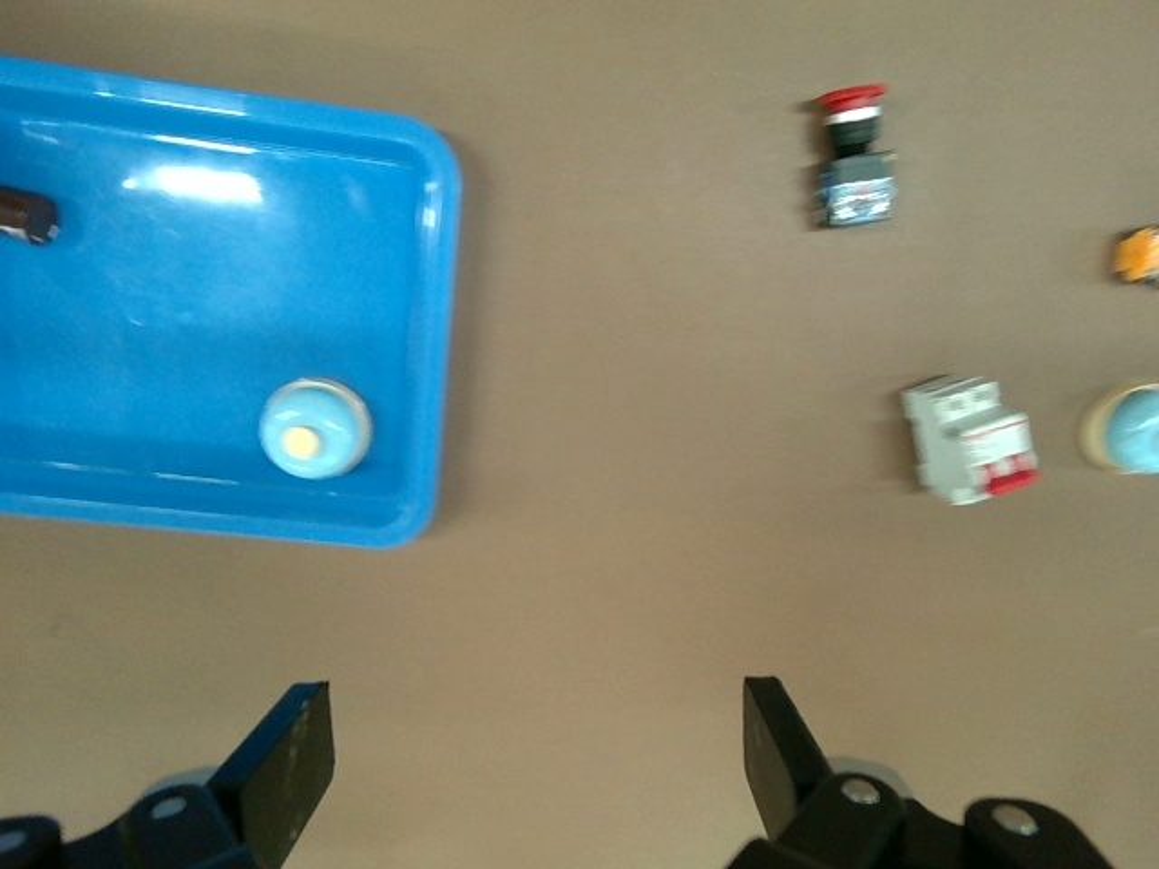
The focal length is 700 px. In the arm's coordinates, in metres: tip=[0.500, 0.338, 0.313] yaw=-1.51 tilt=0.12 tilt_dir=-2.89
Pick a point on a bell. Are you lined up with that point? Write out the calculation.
Bell: pixel (312, 428)
Where the gripper would land: (551, 415)
Gap right in the picture ≈ -0.143 m
Gap up in the picture ≈ 0.005 m
Picture right, in the arm's axes = (cos(yaw), sin(yaw)) = (cos(-1.51), sin(-1.51)) = (0.061, -0.998)
Picture up, in the arm's axes = (-sin(yaw), cos(yaw)) = (0.998, 0.061)
Move = gap right * picture right + gap up * picture up = -0.143 * (0.061, -0.998) + 0.005 * (0.998, 0.061) = (-0.004, 0.143) m
Target = tip + move = (0.500, 0.338) + (-0.004, 0.143) = (0.496, 0.481) m
Distance to move = sqrt((-0.004)^2 + 0.143^2) = 0.143 m
Lined up (within 0.02 m)? 0.143 >= 0.02, so no
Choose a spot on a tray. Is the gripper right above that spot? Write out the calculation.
Tray: pixel (218, 308)
Where the gripper would land: (551, 415)
Gap right in the picture ≈ -0.209 m
Gap up in the picture ≈ 0.074 m
Picture right, in the arm's axes = (cos(yaw), sin(yaw)) = (cos(-1.51), sin(-1.51)) = (0.061, -0.998)
Picture up, in the arm's axes = (-sin(yaw), cos(yaw)) = (0.998, 0.061)
Move = gap right * picture right + gap up * picture up = -0.209 * (0.061, -0.998) + 0.074 * (0.998, 0.061) = (0.061, 0.213) m
Target = tip + move = (0.500, 0.338) + (0.061, 0.213) = (0.561, 0.551) m
Distance to move = sqrt(0.061^2 + 0.213^2) = 0.222 m
Lined up (within 0.02 m)? 0.222 >= 0.02, so no
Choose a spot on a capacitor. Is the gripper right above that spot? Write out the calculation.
Capacitor: pixel (28, 212)
Where the gripper would land: (551, 415)
Gap right in the picture ≈ -0.298 m
Gap up in the picture ≈ 0.130 m
Picture right, in the arm's axes = (cos(yaw), sin(yaw)) = (cos(-1.51), sin(-1.51)) = (0.061, -0.998)
Picture up, in the arm's axes = (-sin(yaw), cos(yaw)) = (0.998, 0.061)
Move = gap right * picture right + gap up * picture up = -0.298 * (0.061, -0.998) + 0.130 * (0.998, 0.061) = (0.112, 0.305) m
Target = tip + move = (0.500, 0.338) + (0.112, 0.305) = (0.612, 0.643) m
Distance to move = sqrt(0.112^2 + 0.305^2) = 0.325 m
Lined up (within 0.02 m)? 0.325 >= 0.02, so no
